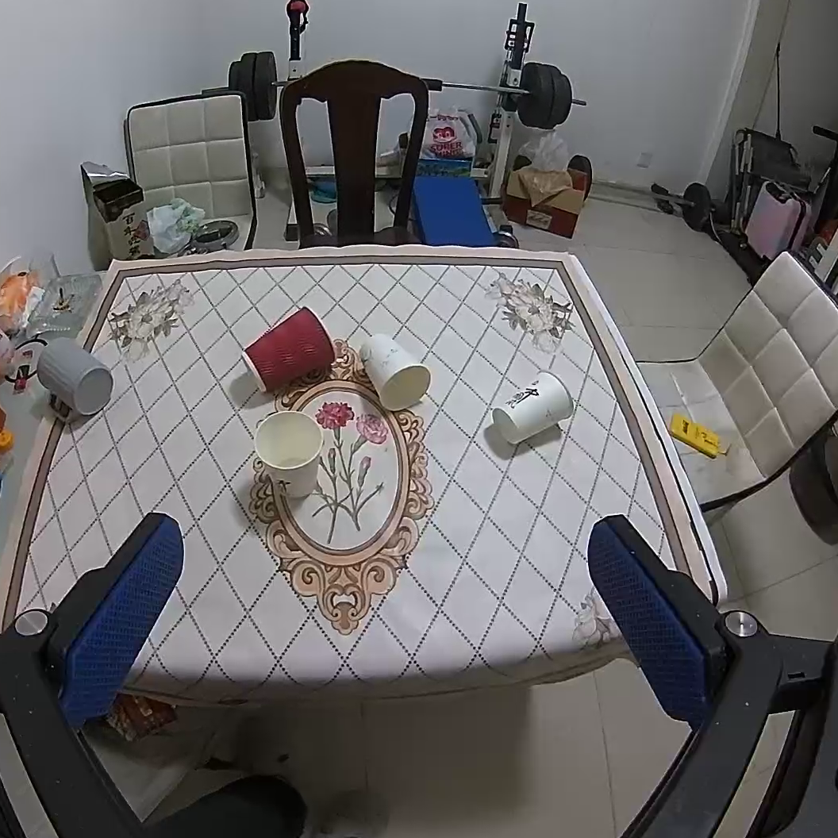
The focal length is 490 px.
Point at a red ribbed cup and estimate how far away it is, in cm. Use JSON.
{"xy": [290, 347], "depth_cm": 62.2}
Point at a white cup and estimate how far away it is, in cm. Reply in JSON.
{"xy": [397, 373], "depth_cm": 59.7}
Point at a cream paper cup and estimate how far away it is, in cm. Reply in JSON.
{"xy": [290, 455], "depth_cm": 50.5}
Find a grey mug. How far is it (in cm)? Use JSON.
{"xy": [75, 381], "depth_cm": 56.0}
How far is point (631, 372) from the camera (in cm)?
70.4
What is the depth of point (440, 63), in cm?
203.1
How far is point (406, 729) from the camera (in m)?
0.90
